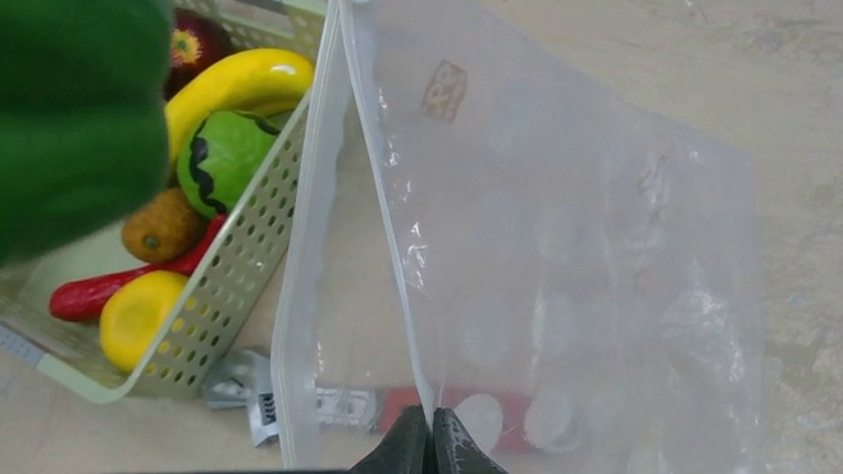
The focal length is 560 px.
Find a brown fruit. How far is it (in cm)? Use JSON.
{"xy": [163, 229], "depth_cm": 37.8}
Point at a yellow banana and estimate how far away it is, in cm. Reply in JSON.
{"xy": [258, 82], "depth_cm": 39.8}
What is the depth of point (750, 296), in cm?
35.5
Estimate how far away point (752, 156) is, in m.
0.385
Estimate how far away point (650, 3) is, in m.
0.440
